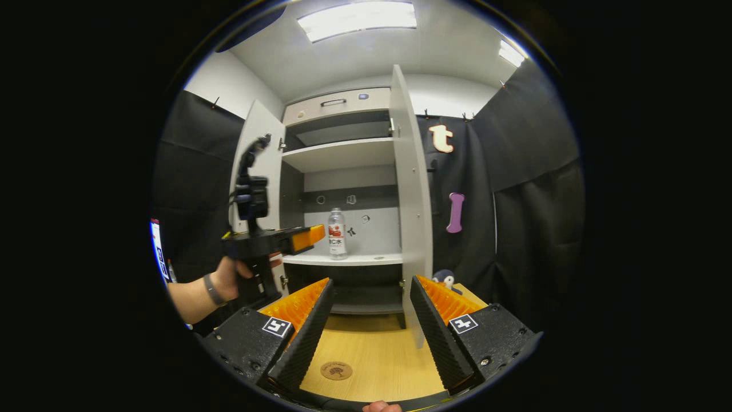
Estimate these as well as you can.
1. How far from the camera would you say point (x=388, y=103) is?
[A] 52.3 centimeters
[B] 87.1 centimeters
A
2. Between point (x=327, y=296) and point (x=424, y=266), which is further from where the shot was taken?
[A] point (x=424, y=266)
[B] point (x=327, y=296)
A
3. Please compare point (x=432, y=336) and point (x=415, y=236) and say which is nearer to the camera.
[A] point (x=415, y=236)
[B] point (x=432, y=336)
B
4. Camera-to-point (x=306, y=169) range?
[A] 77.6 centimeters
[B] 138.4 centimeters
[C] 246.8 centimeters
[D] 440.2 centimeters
A
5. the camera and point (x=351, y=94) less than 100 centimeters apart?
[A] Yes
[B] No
A
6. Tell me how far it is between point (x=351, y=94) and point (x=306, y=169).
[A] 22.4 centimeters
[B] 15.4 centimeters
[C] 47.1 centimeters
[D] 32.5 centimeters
C
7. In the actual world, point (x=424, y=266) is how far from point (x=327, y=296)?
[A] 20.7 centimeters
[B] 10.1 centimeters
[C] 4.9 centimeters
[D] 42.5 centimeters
A
